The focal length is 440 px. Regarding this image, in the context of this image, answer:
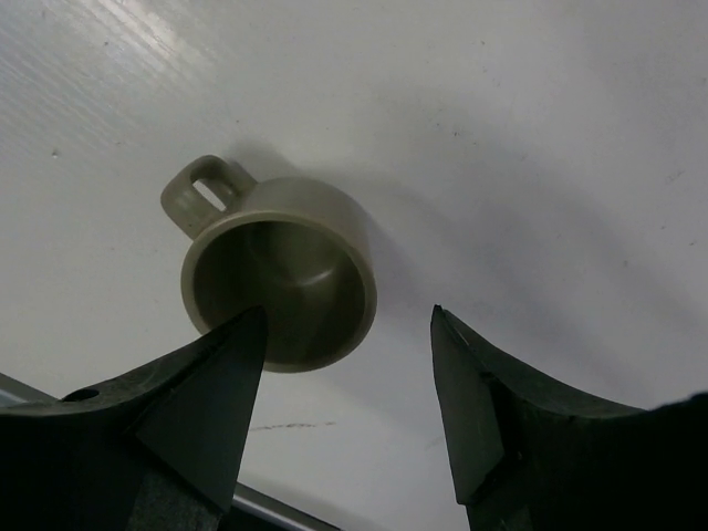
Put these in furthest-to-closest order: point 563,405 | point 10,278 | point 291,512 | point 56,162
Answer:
point 291,512 > point 10,278 > point 56,162 > point 563,405

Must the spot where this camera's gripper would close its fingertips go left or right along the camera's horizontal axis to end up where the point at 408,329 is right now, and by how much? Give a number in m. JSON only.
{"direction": "right", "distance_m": 0.029}

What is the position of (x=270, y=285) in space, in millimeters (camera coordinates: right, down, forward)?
(-40, 10, 189)

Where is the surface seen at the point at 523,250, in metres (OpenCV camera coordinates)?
(0.074, -0.006, 0.199)

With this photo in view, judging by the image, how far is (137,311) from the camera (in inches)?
8.44

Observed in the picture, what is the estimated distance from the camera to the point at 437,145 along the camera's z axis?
174mm

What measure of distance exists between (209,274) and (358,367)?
10.8cm

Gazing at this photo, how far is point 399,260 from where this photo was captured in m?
0.201

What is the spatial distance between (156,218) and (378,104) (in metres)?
0.107

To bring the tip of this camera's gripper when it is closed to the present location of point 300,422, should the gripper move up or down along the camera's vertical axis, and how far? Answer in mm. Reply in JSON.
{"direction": "down", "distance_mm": 75}

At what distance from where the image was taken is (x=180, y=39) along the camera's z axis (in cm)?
15.5

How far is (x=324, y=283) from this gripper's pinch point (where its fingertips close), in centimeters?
4.4

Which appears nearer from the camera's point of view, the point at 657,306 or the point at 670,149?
the point at 670,149

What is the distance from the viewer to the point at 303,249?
0.189 metres

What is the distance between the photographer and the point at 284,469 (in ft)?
0.913

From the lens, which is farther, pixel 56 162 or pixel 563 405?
pixel 56 162

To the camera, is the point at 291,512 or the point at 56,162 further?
the point at 291,512

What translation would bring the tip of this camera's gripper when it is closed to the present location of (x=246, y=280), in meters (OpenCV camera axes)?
(-0.043, -0.011, 0.031)

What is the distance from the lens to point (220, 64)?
15.9 centimetres

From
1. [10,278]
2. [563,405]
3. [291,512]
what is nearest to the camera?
[563,405]

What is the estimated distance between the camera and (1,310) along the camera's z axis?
0.701 feet

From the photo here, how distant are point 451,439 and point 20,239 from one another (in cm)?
20.4

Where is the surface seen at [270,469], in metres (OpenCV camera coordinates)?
(-0.059, 0.133, 0.278)

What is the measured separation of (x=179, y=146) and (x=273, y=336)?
0.279ft

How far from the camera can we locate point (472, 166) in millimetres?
179

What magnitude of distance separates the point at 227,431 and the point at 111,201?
0.419 feet

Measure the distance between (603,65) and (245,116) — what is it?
0.449ft
